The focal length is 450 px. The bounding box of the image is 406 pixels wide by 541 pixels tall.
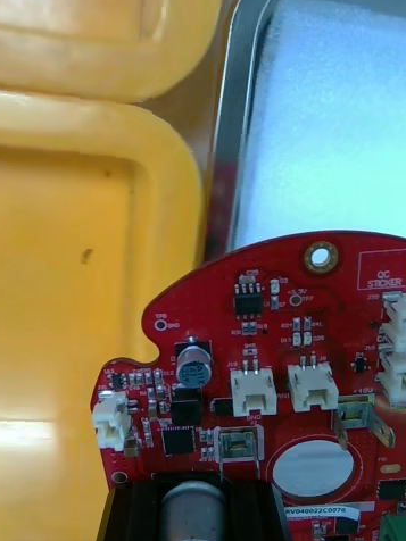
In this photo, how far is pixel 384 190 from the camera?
0.216 metres

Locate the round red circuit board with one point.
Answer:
(311,377)

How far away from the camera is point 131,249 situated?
0.677 feet

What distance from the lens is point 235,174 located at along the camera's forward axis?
178 millimetres

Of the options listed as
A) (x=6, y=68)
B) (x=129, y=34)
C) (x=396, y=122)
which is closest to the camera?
(x=6, y=68)

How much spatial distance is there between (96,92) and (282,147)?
0.100 meters

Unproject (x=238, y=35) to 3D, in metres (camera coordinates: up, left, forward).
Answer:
(0.084, -0.013, 0.162)

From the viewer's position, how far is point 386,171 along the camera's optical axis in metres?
0.213

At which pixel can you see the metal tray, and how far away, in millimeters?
(232, 106), 170 millimeters

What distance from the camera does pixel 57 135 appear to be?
0.419ft

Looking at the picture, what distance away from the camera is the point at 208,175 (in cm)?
17.9

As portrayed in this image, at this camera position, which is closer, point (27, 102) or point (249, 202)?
point (27, 102)

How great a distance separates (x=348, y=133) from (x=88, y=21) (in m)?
0.120

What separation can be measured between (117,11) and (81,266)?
10.6cm

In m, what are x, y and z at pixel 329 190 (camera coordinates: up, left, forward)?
(0.037, -0.059, 0.211)

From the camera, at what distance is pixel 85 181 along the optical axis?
0.638 feet

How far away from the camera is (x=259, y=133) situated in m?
0.198

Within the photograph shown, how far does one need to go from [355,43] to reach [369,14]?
1.2 cm

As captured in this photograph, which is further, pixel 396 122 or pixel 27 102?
pixel 396 122
